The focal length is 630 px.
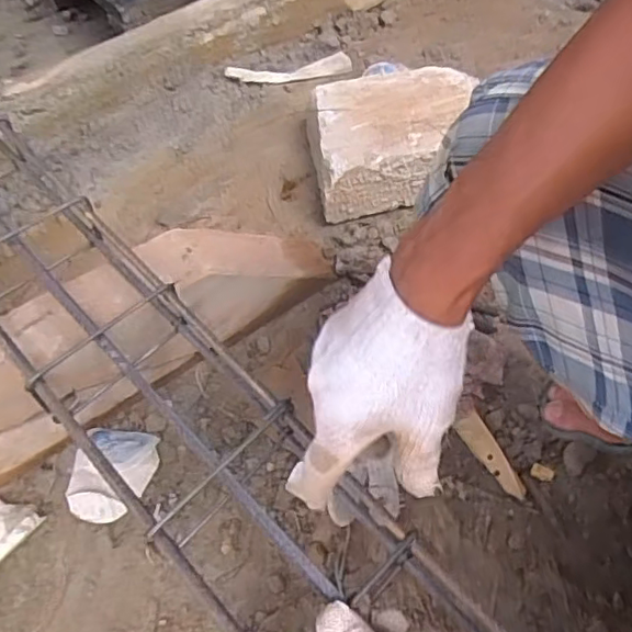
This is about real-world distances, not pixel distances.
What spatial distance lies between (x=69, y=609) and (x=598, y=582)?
50.8cm

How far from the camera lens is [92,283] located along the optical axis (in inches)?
25.90

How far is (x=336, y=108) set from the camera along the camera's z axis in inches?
34.71

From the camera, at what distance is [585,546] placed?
2.101 feet

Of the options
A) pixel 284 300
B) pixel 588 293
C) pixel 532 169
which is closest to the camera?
pixel 532 169

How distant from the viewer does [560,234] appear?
392mm

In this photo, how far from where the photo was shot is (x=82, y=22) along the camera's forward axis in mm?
1334

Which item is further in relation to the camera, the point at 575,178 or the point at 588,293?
the point at 588,293

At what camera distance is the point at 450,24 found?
117.8 cm

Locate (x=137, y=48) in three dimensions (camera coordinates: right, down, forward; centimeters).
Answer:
(-24.6, -38.0, 91.1)

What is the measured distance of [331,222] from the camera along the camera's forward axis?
0.88 meters

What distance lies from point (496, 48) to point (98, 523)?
1.00m

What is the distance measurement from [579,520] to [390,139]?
1.700 ft

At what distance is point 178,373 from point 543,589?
0.45 meters

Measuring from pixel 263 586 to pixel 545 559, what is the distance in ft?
0.93

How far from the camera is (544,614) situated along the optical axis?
604 mm

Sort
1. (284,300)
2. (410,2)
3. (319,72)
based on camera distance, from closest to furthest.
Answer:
(284,300) < (319,72) < (410,2)

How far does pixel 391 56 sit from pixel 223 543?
0.84 m

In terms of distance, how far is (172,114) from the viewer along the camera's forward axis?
968 millimetres

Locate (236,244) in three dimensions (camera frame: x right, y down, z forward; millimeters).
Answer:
(-87, -85, 743)

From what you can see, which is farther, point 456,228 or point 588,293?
point 588,293

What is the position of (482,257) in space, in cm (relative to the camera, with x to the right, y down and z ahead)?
(9.0, -3.2, 32.8)
